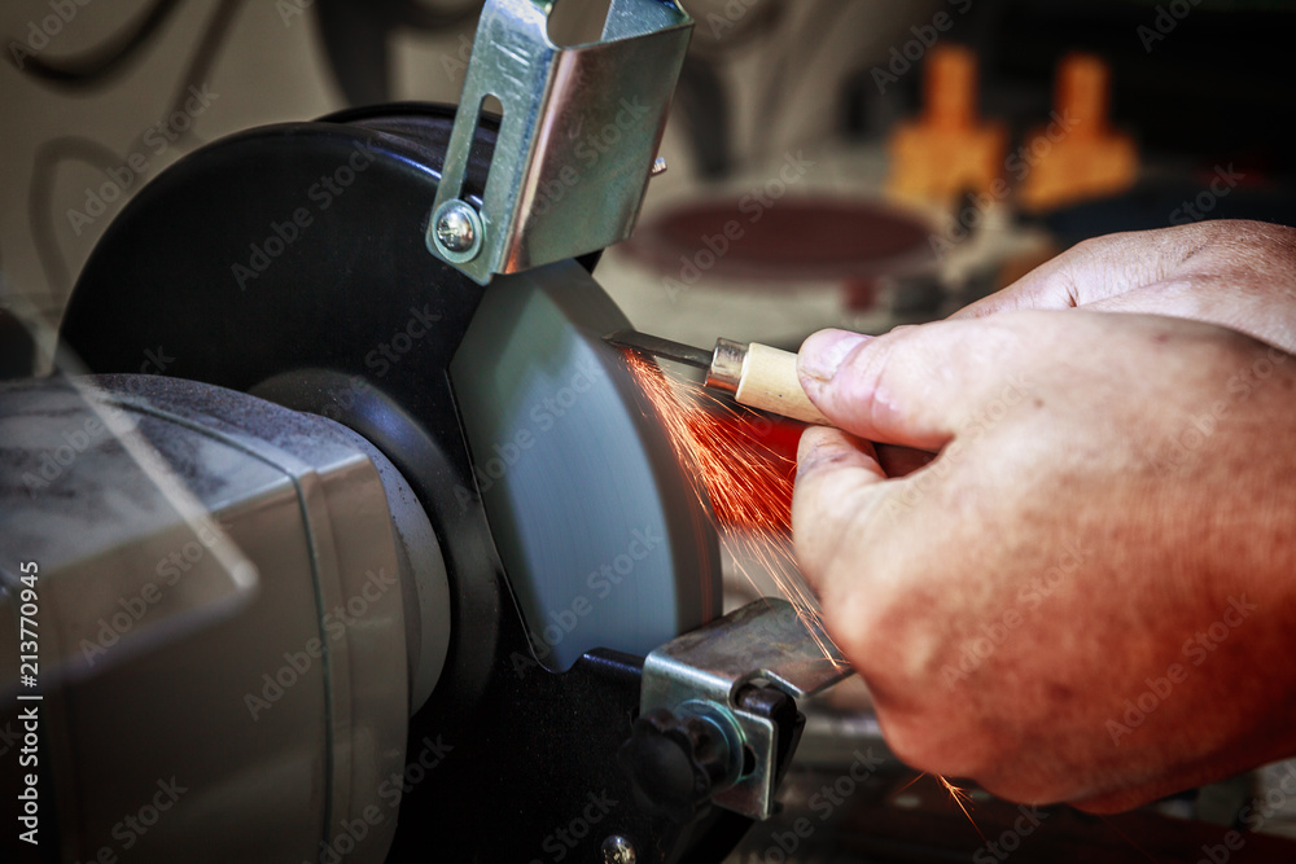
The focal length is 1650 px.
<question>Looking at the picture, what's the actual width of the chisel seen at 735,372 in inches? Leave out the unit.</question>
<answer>0.4</answer>
